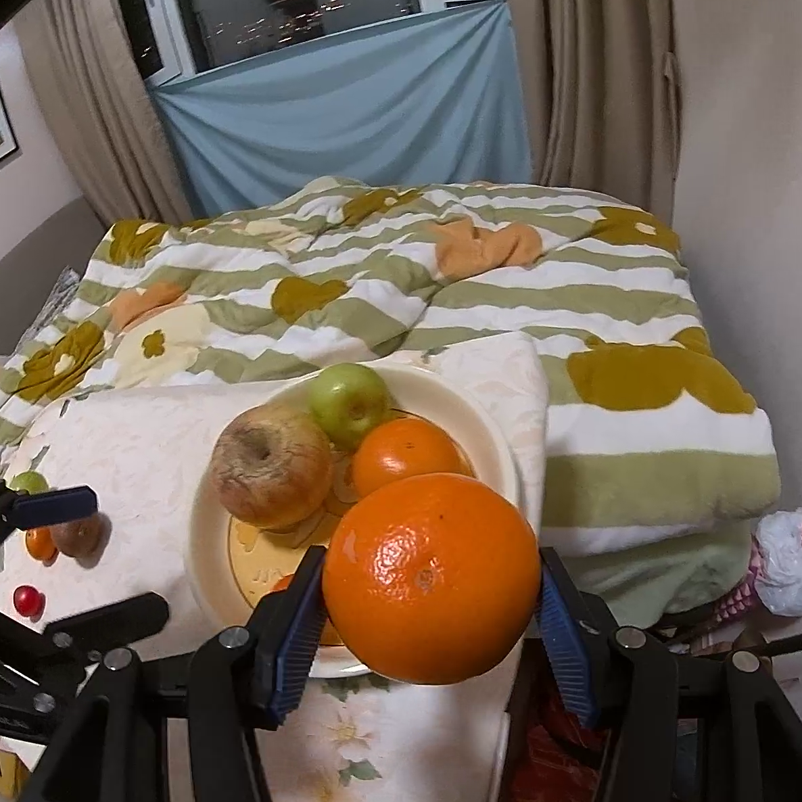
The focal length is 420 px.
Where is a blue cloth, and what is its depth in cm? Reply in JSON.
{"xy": [407, 101], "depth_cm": 99.1}
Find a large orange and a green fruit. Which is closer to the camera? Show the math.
Large orange: at (433, 564), depth ≈ 9.2 cm
Green fruit: at (347, 397), depth ≈ 24.2 cm
Depths: 9.2 < 24.2
Closer: large orange
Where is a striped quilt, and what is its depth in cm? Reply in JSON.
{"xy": [343, 272], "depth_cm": 78.6}
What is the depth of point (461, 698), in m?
0.175
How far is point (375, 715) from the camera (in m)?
0.180
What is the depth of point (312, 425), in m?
0.223
